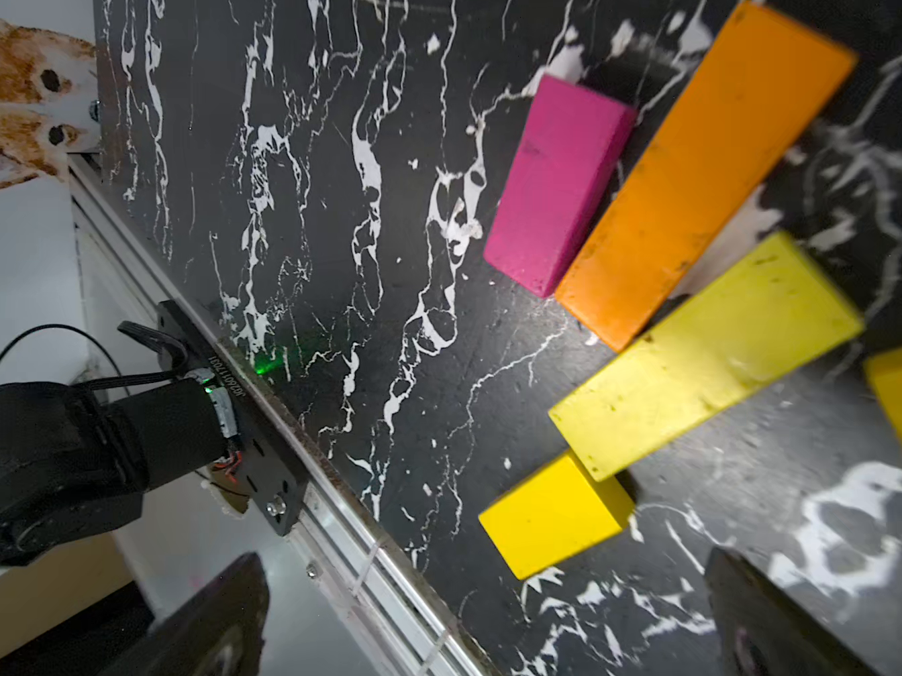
In this image, how far are the gripper's fingertips from the black mounting plate located at (269, 469) in centimeters?
27.1
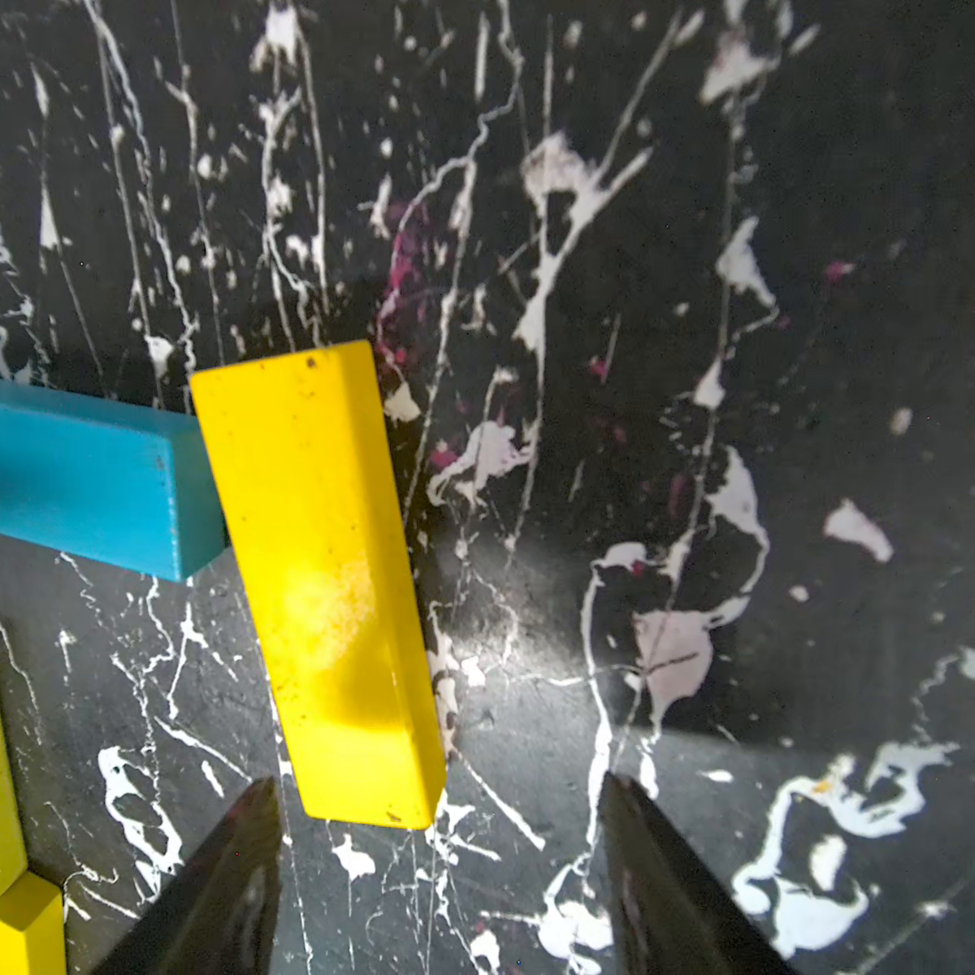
In this image, how far are the gripper's fingertips from the teal-blue flat wooden block located at (28, 464) in centimeters?
10.4
